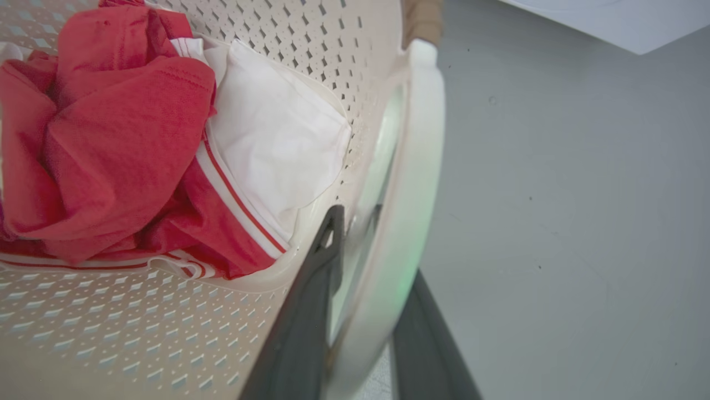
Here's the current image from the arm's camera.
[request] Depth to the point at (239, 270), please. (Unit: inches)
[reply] approximately 8.7 inches
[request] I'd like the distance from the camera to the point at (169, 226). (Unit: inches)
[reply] approximately 7.9 inches
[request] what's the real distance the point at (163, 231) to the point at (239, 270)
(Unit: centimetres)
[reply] approximately 6.3 centimetres
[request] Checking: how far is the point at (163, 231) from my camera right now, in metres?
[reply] approximately 0.200 metres
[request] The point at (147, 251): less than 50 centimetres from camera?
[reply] yes
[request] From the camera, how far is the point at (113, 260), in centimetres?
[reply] approximately 19.4 centimetres
